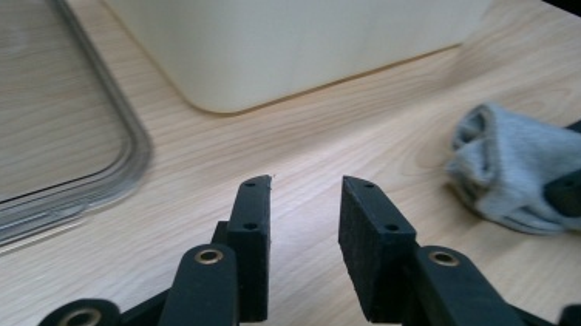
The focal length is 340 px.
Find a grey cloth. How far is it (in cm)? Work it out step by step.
Pixel: (518, 152)
Edges: (511, 228), (546, 124)
Apparent span = √((546 − 511)² + (228 − 124)²) = 110 px
Actual span ≈ 5.2 cm
Distance from the camera = focal length × actual span / apparent span = 340 × 5.2 / 110 = 16.1 cm
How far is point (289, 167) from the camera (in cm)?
17.3
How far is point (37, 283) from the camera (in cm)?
11.7
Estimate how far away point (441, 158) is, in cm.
19.7
